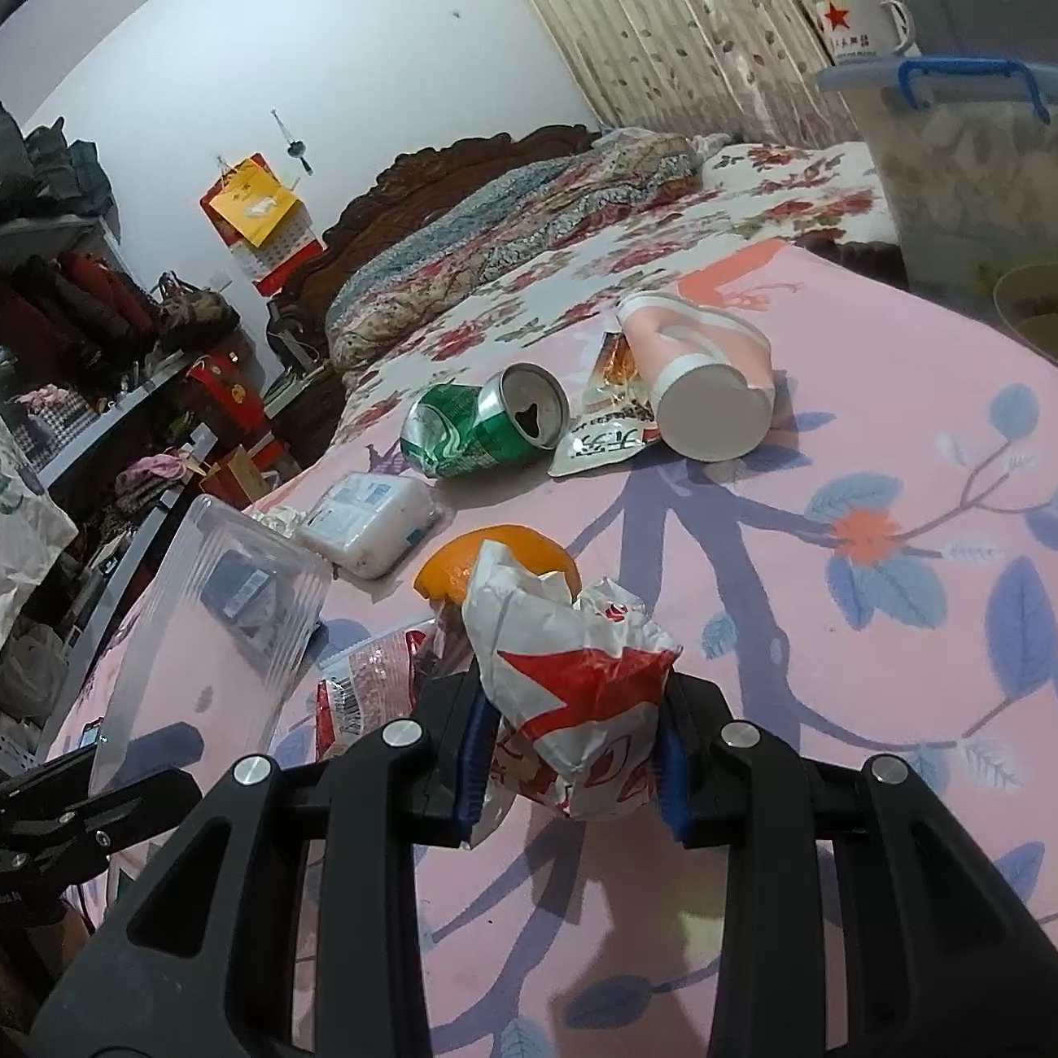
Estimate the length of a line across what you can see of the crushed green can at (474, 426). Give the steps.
True span ≈ 11.1 cm
Endpoints: (400, 446), (567, 401)
Span in the image = √((567 - 400)² + (446 - 401)²) = 173 px
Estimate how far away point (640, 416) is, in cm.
27.4
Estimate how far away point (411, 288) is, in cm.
138.8
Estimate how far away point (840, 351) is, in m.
0.250
